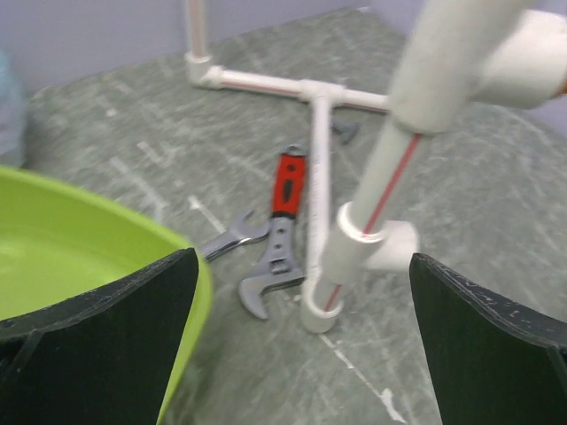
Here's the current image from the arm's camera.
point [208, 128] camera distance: 54 centimeters
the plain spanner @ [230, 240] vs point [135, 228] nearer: point [135, 228]
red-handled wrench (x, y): [280, 240]
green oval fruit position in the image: not in the image
